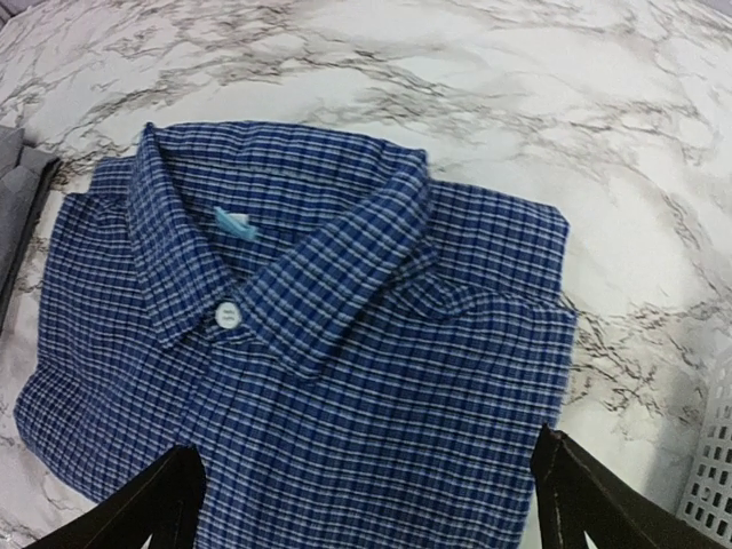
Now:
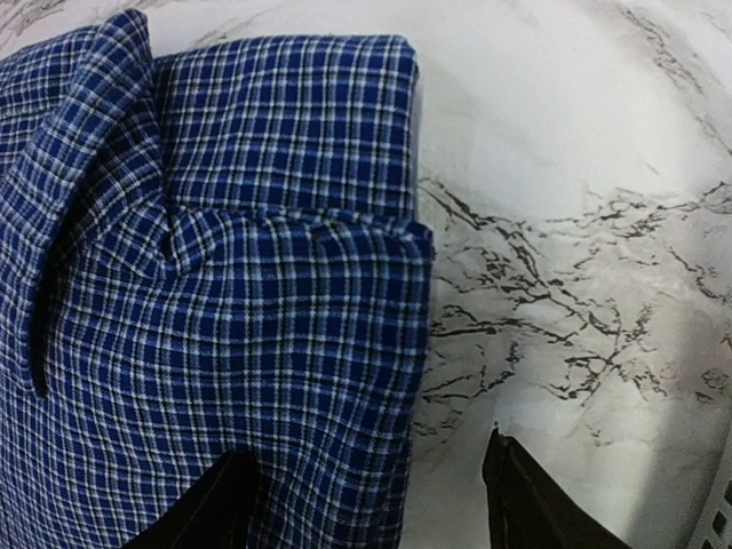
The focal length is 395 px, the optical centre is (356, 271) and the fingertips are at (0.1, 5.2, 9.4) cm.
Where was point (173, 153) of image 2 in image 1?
[437, 248]
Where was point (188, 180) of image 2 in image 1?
[447, 266]
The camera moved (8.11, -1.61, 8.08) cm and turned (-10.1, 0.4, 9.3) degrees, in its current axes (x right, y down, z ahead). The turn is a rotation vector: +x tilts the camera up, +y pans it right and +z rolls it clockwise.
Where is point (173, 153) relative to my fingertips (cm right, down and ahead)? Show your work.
Match in image 1: (437, 248)
Lens distortion: too large to triangulate
Depth ≈ 10.4 cm
Right of the camera ≈ -5.4 cm
Down from the camera ≈ -3.5 cm
From the fingertips = (right, down, depth) - fingertips = (-5.4, -3.5, 10.4) - (0.1, 5.2, 9.4) = (-5.5, -8.7, 1.0) cm
If I closed now, would that point be between the fingertips? no
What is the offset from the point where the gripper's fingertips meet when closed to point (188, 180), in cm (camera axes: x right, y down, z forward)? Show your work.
Match in image 1: (447, 266)
Lens distortion: noticeable, but triangulation still works here
Without the rotation = (447, 266) rotated by (10.1, -0.4, -9.3) degrees = (438, 181)
Disparity in x = 438 - 188 = 250 px
Pixels from centre = 438 - 356 = 82 px
Depth = (focal length * move right - pixels from centre * move ahead) / disparity = (395 * 8.11 - 82 * 8.08) / 250 = (3203.45 - 662.56) / 250 = 2540.89 / 250 = 10.2 cm
Right of the camera ≈ -4.7 cm
Down from the camera ≈ -2.6 cm
From the fingertips = (right, down, depth) - fingertips = (-4.7, -2.6, 10.2) - (0.1, 5.2, 9.4) = (-4.8, -7.8, 0.8) cm
If I closed now, would that point be between the fingertips? no
